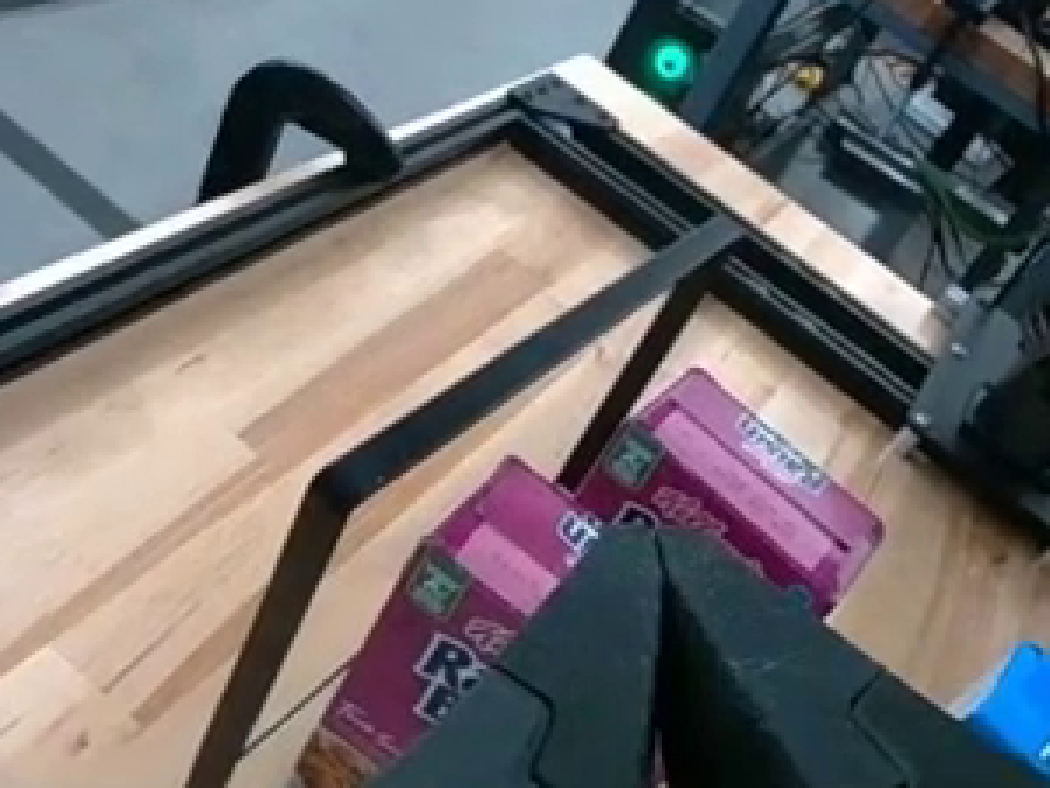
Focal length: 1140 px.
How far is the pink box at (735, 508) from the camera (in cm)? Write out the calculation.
Actual span ≈ 7.2 cm
Edge pixels: (628, 428), (843, 589)
Apparent span = √((843 - 628)² + (589 - 428)²) = 269 px
Distance = focal length × actual span / apparent span = 1140 × 7.2 / 269 = 30.5 cm
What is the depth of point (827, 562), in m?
0.30
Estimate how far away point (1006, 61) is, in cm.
152.4
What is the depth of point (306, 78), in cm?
59.6
